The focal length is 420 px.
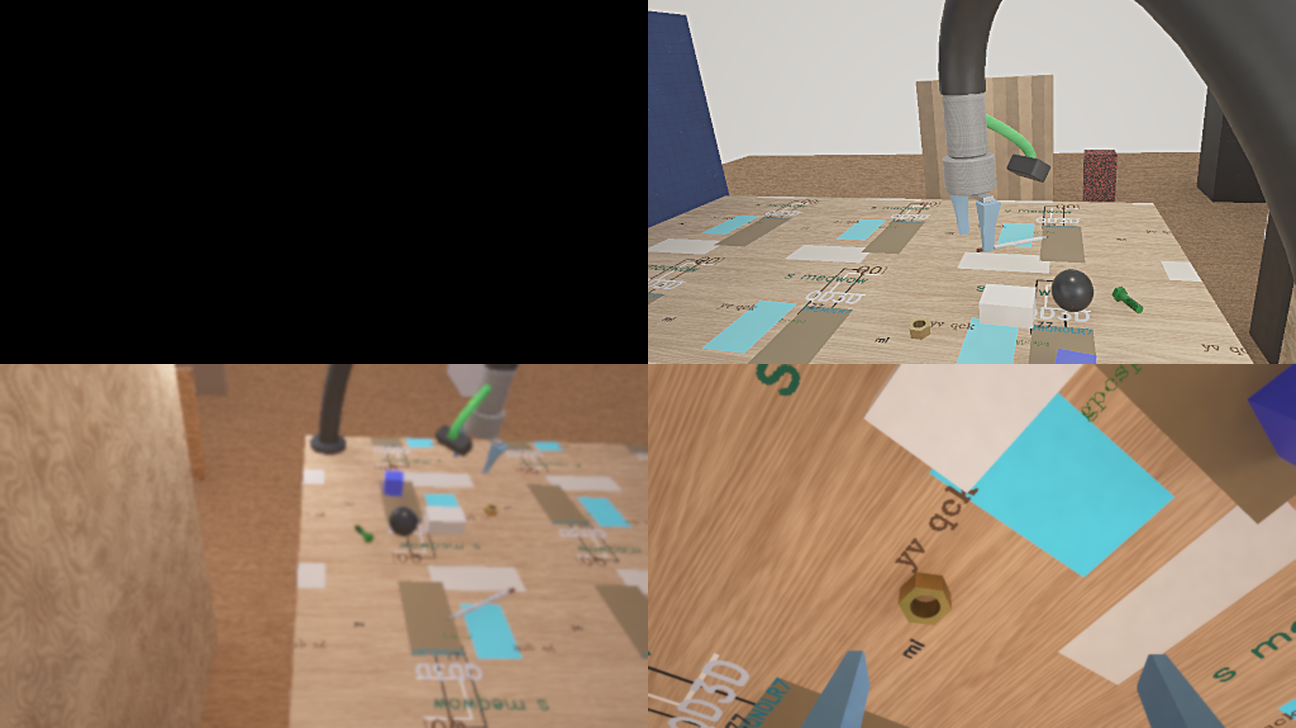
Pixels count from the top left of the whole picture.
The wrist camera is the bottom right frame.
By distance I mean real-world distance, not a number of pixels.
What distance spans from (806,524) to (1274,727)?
1.291 ft

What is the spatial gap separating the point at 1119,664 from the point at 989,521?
150 mm

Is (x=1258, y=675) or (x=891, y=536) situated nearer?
(x=891, y=536)

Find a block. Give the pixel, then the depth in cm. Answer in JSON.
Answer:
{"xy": [963, 411], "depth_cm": 15.4}

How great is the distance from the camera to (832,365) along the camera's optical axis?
0.560ft

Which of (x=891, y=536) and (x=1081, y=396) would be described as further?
(x=891, y=536)

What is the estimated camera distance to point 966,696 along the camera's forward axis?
11.61 inches

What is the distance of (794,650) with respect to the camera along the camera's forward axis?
10.18 inches

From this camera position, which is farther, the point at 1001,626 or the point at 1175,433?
the point at 1001,626

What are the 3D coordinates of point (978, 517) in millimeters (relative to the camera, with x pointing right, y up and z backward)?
(3, 15, -215)

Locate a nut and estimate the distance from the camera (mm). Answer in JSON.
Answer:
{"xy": [925, 607], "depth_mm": 240}

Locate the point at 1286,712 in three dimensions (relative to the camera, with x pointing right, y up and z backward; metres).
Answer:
(0.251, -0.133, -0.333)

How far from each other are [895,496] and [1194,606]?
0.195 metres

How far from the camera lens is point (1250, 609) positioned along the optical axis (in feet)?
0.872

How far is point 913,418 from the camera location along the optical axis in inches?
6.08

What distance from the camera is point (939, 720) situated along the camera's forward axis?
1.013 feet

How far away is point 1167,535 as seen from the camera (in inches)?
9.02

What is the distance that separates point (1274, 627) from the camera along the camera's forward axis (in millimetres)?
276

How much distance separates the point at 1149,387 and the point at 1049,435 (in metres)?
0.047
